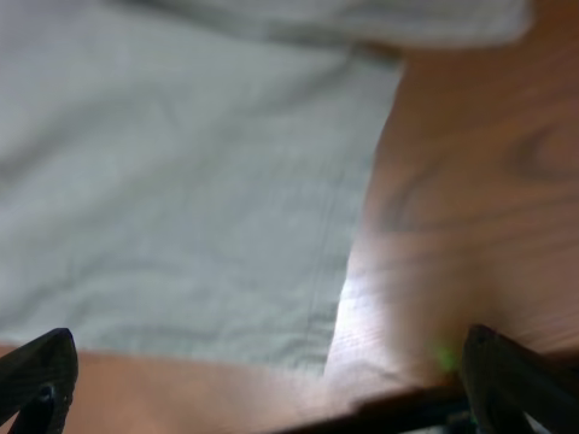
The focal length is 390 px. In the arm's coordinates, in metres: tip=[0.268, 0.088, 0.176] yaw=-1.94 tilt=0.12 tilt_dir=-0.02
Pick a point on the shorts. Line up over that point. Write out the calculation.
Shorts: pixel (124, 181)
Spot straight below the gripper: (278, 179)
Gap right in the picture: about -0.112 m
Gap up in the picture: about -0.002 m
Picture right, in the arm's axes = (cos(yaw), sin(yaw)) = (cos(-1.94), sin(-1.94)) = (-0.361, -0.933)
Picture up, in the arm's axes = (-sin(yaw), cos(yaw)) = (0.933, -0.361)
Move = gap right * picture right + gap up * picture up = -0.112 * (-0.361, -0.933) + (-0.002) * (0.933, -0.361) = (0.039, 0.105) m
Target = tip + move = (0.268, 0.088) + (0.039, 0.105) = (0.307, 0.193) m
Length of the move = sqrt(0.039^2 + 0.105^2) = 0.112 m
Lined up before moving (within 0.02 m)? 0.112 >= 0.02, so no
